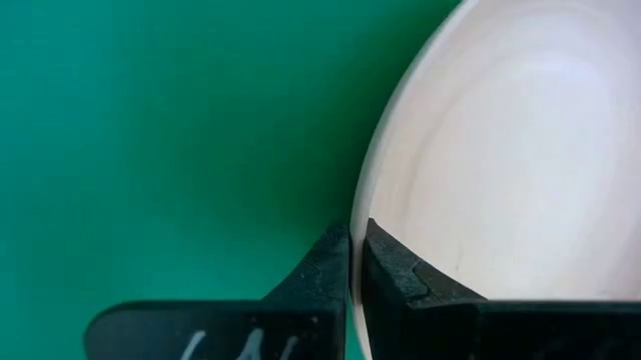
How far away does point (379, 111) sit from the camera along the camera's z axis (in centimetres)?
11.8

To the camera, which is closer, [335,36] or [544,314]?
[544,314]

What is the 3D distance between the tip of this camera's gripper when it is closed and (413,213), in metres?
0.03

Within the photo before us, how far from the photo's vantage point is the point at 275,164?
10.8 centimetres

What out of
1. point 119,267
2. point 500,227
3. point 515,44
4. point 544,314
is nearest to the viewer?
point 544,314

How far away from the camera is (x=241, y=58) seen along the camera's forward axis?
95 millimetres

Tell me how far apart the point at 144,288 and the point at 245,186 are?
46mm

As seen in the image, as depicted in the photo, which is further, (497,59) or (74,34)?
(497,59)

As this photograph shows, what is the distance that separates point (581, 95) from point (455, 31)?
7.5 cm

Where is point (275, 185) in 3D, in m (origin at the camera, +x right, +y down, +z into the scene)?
(-0.016, 0.001, 0.110)

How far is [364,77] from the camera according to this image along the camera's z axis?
111 millimetres

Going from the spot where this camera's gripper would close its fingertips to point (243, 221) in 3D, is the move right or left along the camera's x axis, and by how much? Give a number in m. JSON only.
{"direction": "left", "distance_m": 0.037}

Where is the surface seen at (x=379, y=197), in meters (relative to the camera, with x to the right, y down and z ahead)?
(0.020, 0.005, 0.117)

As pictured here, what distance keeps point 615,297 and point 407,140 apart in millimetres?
160

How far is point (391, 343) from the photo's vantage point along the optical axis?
68mm

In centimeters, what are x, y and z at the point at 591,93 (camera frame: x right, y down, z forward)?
(11.8, -3.9, 14.1)

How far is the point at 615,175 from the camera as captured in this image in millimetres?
160

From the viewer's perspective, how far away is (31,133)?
8.1 cm

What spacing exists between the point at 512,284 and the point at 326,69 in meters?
0.14

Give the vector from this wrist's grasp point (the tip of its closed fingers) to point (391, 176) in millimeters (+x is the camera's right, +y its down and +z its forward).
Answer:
(15, -22, 9)

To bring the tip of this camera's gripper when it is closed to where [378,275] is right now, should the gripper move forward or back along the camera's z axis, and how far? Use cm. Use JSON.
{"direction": "back", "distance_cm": 3.5}

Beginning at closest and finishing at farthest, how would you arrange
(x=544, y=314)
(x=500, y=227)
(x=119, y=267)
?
(x=544, y=314)
(x=119, y=267)
(x=500, y=227)

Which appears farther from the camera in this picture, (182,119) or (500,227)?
(500,227)

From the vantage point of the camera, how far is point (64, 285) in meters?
0.09

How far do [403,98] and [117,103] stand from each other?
0.282 ft

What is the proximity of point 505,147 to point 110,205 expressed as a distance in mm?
147

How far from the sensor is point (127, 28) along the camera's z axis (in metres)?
0.08
